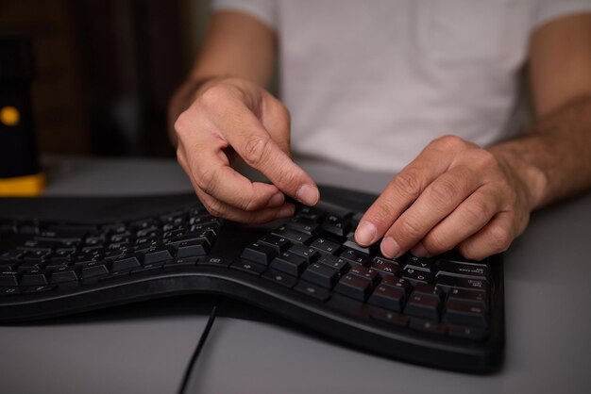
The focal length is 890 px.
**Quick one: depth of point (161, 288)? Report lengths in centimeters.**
46.7

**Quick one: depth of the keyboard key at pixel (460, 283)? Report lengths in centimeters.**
46.9

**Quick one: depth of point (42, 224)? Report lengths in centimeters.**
56.6

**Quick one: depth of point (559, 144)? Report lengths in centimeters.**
68.5

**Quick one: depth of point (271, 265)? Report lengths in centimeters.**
47.3

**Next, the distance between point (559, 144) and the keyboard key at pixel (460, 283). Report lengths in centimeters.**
26.0

